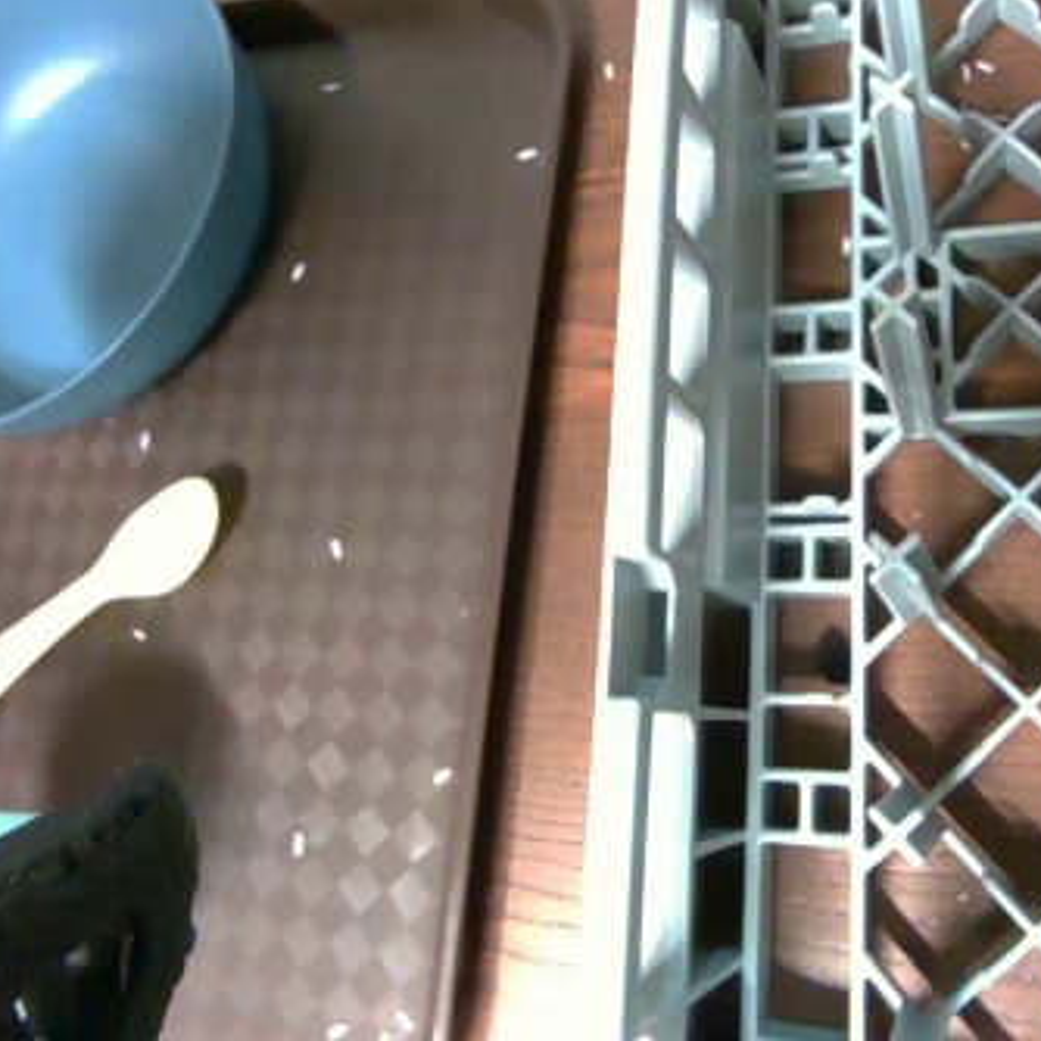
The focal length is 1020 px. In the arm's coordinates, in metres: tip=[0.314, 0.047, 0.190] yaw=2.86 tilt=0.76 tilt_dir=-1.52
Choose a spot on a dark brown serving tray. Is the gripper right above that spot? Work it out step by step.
Dark brown serving tray: at (291, 681)
Going straight down, the gripper lands at: (888, 795)
Error right in the image ~ -0.197 m
Error up in the image ~ 0.034 m
Image right, in the arm's axes = (cos(yaw), sin(yaw)) = (cos(2.86), sin(2.86)) = (-0.961, 0.278)
Image up, in the arm's axes = (-sin(yaw), cos(yaw)) = (-0.278, -0.961)
Move = error right * image right + error up * image up = -0.197 * (-0.961, 0.278) + 0.034 * (-0.278, -0.961) = (0.180, -0.087) m
Target = tip + move = (0.314, 0.047) + (0.180, -0.087) = (0.494, -0.040) m
Length of the move = sqrt(0.180**2 + (-0.087)**2) = 0.200 m
Lined up (within 0.02 m)? 0.200 >= 0.02, so no
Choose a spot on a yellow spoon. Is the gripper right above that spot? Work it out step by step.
Yellow spoon: at (160, 546)
Going straight down, the gripper lands at: (888, 795)
Error right in the image ~ -0.254 m
Error up in the image ~ 0.082 m
Image right, in the arm's axes = (cos(yaw), sin(yaw)) = (cos(2.86), sin(2.86)) = (-0.961, 0.278)
Image up, in the arm's axes = (-sin(yaw), cos(yaw)) = (-0.278, -0.961)
Move = error right * image right + error up * image up = -0.254 * (-0.961, 0.278) + 0.082 * (-0.278, -0.961) = (0.221, -0.149) m
Target = tip + move = (0.314, 0.047) + (0.221, -0.149) = (0.535, -0.102) m
Length of the move = sqrt(0.221**2 + (-0.149)**2) = 0.267 m
Lined up (within 0.02 m)? 0.267 >= 0.02, so no
